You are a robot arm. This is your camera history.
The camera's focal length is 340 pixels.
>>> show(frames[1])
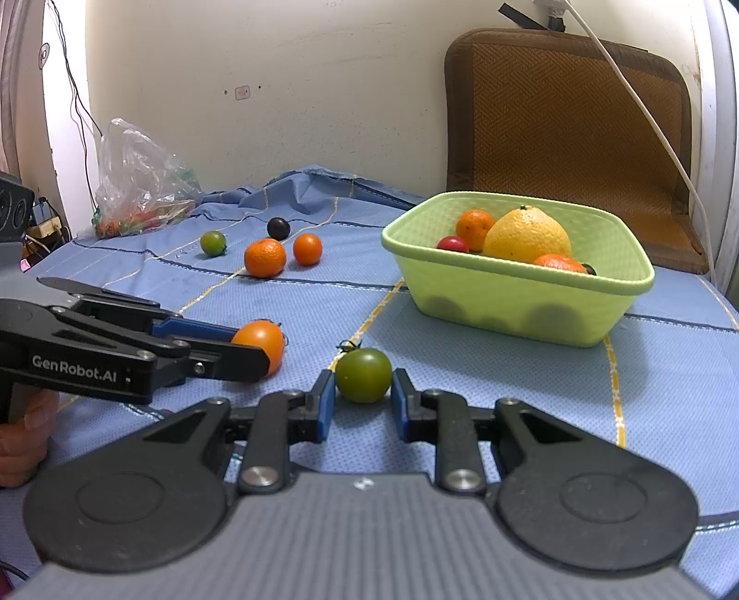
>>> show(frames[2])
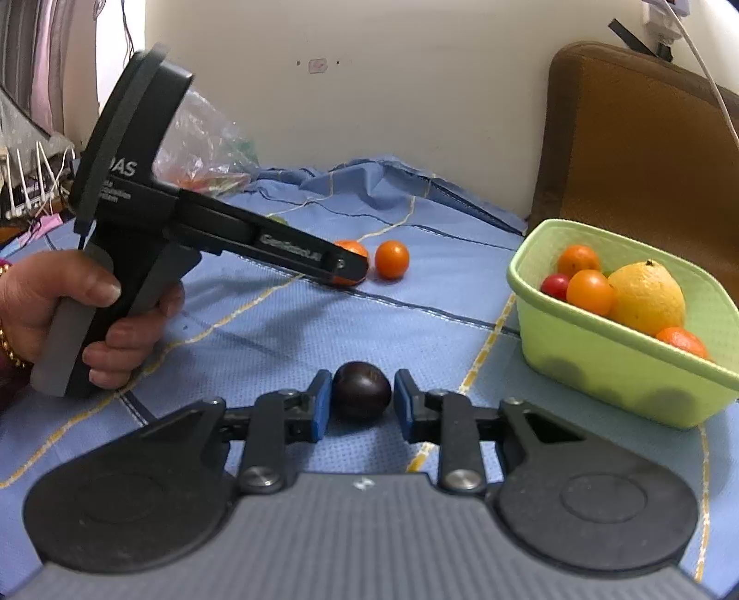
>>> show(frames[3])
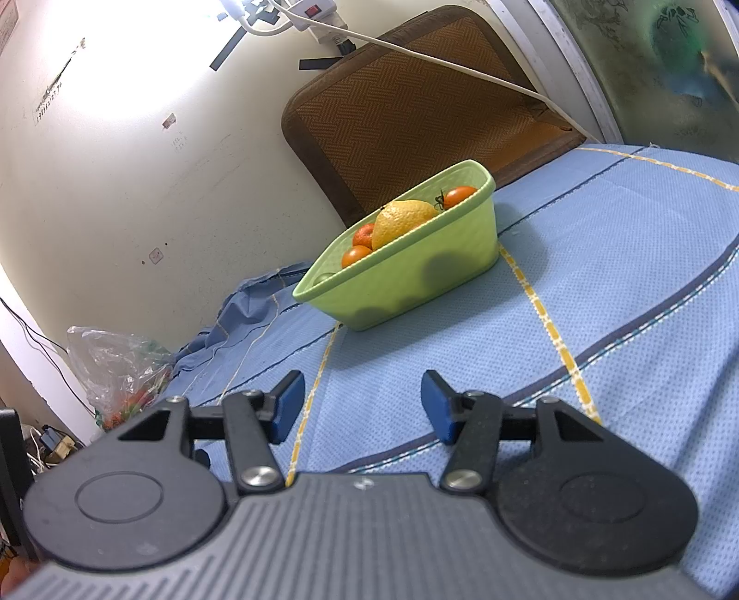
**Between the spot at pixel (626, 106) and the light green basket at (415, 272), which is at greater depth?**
The spot at pixel (626, 106) sits farther back.

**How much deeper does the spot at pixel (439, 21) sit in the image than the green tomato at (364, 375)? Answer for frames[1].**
The gap is 21.7 cm.

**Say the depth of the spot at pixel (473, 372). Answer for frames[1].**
It's about 17.7 cm away.

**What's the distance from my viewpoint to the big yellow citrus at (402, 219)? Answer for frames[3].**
Somewhere near 26.6 cm.

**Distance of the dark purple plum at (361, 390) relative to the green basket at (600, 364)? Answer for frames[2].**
About 11.7 cm.

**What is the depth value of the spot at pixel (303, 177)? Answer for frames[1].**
The spot at pixel (303, 177) sits about 53.4 cm away.

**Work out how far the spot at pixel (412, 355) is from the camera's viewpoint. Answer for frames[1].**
Its depth is about 19.5 cm.

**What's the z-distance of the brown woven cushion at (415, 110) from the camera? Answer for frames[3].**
It's roughly 46.0 cm from the lens.

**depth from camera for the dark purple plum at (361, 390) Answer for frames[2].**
Around 13.7 cm.

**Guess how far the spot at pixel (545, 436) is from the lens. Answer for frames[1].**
The camera is 7.3 cm from the spot at pixel (545, 436).

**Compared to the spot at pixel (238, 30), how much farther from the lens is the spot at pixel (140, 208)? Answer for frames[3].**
Just about 13.7 cm.

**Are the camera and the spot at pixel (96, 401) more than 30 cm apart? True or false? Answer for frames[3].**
True.

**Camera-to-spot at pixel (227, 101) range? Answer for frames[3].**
Somewhere near 47.9 cm.

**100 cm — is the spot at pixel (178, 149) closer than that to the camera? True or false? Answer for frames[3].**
True.

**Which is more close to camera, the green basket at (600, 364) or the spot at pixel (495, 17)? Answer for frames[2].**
Going with the green basket at (600, 364).

